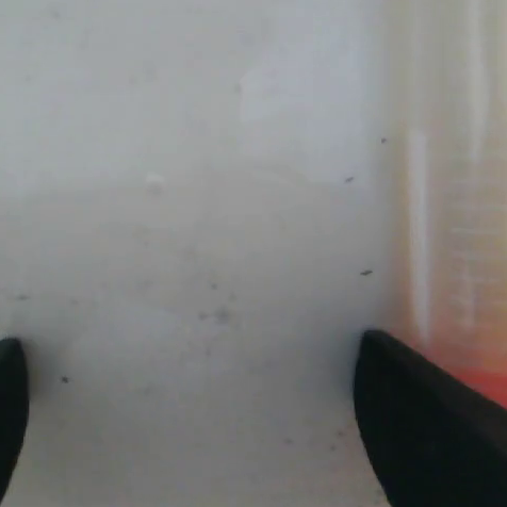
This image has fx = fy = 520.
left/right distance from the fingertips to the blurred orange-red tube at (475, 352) 62 mm to the right
